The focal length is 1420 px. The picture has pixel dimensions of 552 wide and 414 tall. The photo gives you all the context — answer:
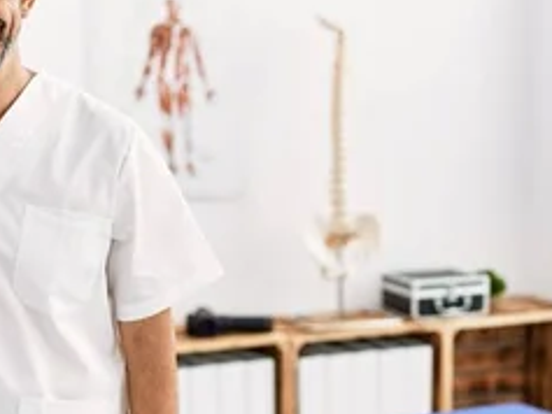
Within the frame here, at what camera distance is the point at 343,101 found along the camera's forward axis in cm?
372

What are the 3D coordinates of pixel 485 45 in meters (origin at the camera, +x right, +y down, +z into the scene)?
(0.58, -0.45, 3.98)

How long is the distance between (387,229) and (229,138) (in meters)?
0.55

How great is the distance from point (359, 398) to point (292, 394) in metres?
0.20

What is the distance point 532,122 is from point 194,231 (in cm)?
242

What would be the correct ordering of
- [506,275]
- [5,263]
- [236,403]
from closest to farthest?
1. [5,263]
2. [236,403]
3. [506,275]

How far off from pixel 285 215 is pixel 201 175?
27 centimetres

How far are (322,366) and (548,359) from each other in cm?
74

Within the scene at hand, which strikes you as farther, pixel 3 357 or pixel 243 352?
pixel 243 352

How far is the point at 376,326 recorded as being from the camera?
11.8 feet

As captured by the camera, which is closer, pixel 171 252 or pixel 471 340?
pixel 171 252

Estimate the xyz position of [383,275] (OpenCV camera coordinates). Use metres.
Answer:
(0.29, 0.19, 3.85)

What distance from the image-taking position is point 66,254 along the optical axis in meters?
1.73

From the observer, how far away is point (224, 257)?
145 inches

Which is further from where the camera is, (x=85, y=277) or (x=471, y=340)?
(x=471, y=340)

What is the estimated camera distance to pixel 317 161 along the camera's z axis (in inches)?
148

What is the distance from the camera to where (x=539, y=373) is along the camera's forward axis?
13.1ft

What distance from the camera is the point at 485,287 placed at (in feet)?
12.2

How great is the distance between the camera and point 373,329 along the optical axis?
3.59 metres

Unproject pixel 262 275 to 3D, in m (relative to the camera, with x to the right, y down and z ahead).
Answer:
(-0.04, 0.18, 3.72)

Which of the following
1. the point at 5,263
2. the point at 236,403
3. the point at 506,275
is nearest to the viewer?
the point at 5,263

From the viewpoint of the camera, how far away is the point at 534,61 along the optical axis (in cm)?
405

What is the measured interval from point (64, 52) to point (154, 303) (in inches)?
69.7
